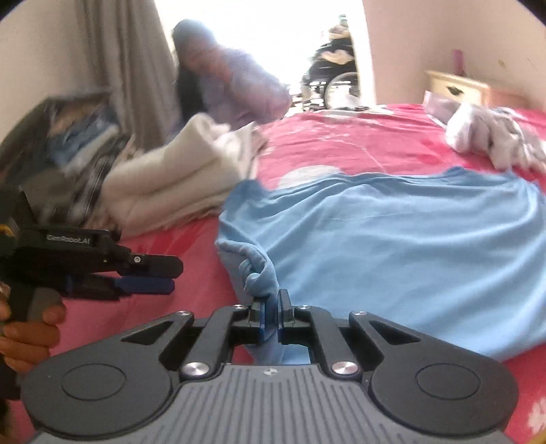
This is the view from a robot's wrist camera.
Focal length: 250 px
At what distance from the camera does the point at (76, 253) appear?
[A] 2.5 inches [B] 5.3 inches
[B] 5.3 inches
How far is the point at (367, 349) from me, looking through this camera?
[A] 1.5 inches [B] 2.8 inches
[B] 2.8 inches
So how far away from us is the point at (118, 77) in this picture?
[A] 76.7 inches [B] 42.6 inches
[B] 42.6 inches
